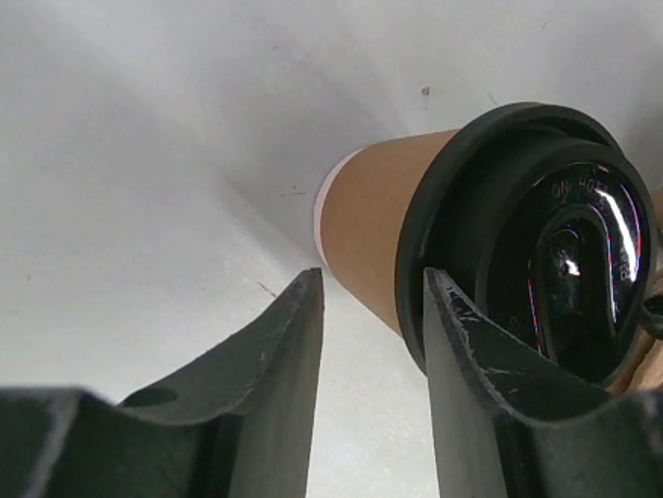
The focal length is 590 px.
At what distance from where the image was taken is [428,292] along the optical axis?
135mm

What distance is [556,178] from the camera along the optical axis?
14.6cm

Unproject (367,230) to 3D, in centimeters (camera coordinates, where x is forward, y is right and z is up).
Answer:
(17.2, 1.1, 0.6)

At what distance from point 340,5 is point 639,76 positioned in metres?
0.179

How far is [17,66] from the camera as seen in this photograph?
18.2 centimetres

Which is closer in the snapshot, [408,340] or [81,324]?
[408,340]

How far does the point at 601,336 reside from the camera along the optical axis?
0.161 meters

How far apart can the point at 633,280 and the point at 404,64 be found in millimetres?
127

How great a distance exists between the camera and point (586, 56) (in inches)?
11.04

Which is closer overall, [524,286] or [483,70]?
[524,286]

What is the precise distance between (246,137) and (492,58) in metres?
0.119

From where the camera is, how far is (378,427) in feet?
0.863

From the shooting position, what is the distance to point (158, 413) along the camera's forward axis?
7.0cm

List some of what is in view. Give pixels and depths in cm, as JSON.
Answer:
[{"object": "cup", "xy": [372, 205], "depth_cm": 17.3}]

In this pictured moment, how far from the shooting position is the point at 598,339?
161 mm

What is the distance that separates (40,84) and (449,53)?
0.156 metres

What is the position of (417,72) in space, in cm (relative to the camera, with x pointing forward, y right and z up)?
(24.1, 3.6, 7.4)

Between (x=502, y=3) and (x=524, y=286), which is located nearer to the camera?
(x=524, y=286)
